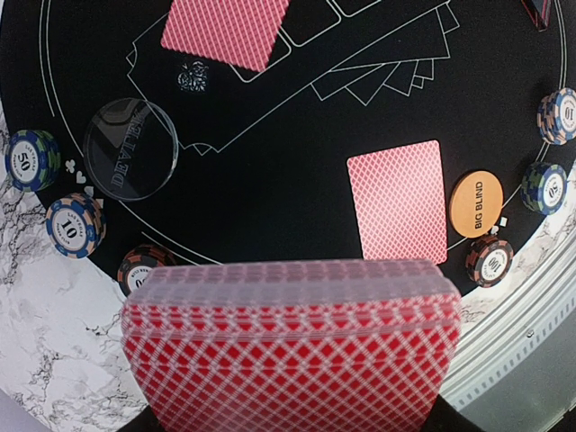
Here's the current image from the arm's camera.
- the spot at pixel <115, 293> distance from viewpoint: 191 mm
- the spot at pixel <174, 337> observed depth: 45 mm
- the spot at pixel <129, 84> observed depth: 147 mm
- closer: the spot at pixel <523, 147> or the spot at pixel <222, 39>: The spot at pixel <222, 39>
- the spot at pixel <156, 152> z-depth: 154 mm
- est. distance the spot at pixel <222, 39> to the spot at pixel <129, 84>: 60 mm
